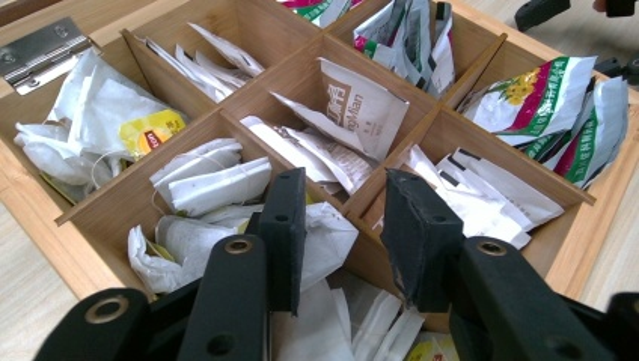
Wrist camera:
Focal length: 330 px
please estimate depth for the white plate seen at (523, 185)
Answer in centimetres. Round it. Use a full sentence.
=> I don't see any white plate in this image.
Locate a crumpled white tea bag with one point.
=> (320, 241)
